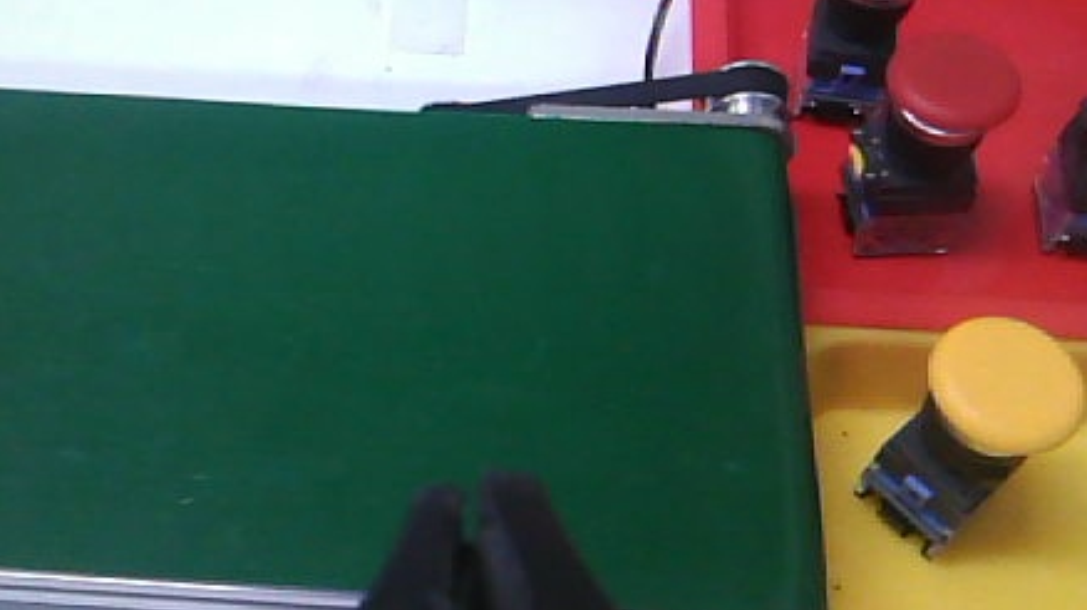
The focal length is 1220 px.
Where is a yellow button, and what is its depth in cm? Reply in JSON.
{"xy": [1003, 383], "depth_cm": 30.8}
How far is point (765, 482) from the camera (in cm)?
30.4
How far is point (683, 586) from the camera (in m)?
0.290
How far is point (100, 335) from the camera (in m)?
0.329
